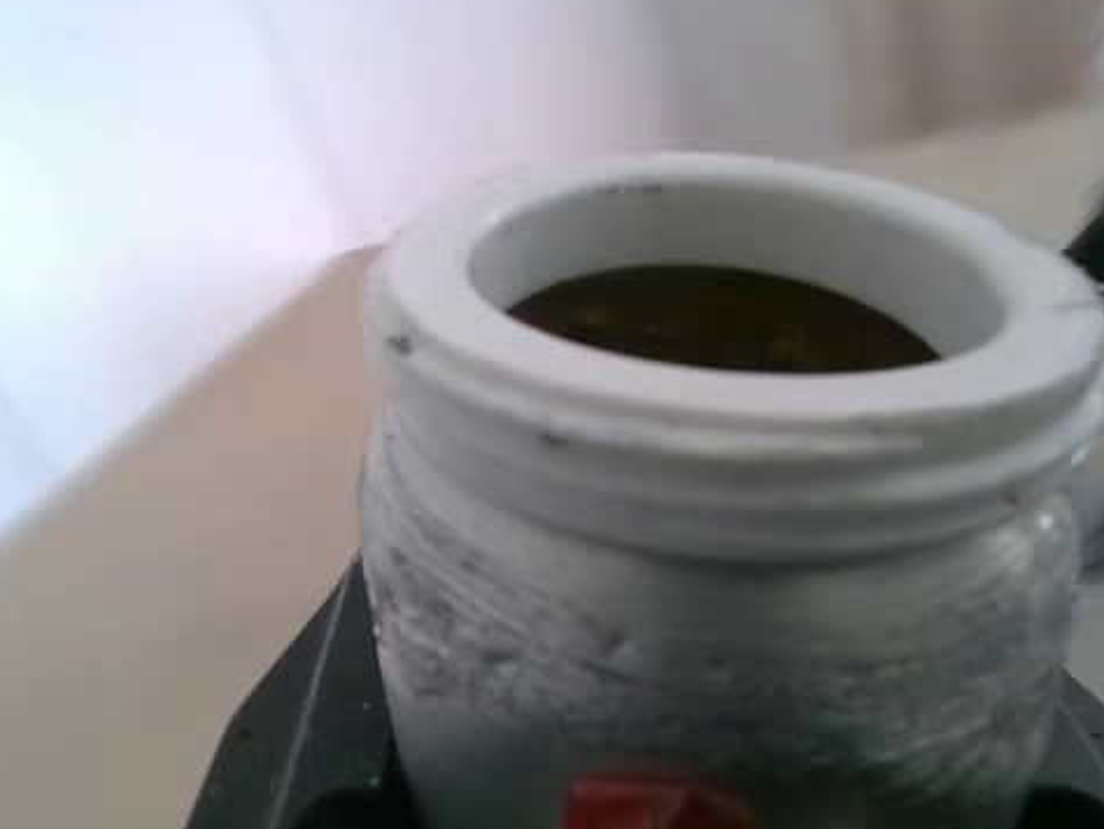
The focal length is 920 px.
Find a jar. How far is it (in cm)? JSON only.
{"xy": [786, 590], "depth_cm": 5.1}
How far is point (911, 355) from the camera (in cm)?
6.4
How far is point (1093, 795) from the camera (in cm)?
6.0
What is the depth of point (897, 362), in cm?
6.4
